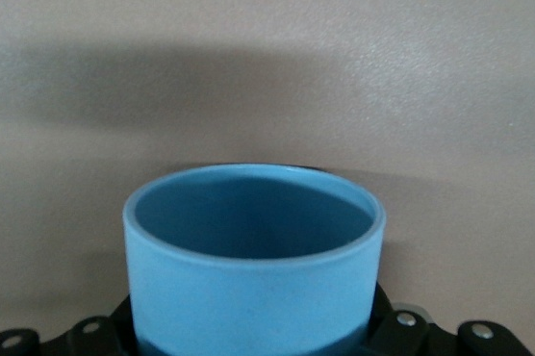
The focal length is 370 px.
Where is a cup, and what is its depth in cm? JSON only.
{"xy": [288, 292], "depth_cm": 8.4}
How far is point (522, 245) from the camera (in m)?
0.17
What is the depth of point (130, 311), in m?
0.12
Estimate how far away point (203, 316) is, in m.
0.08
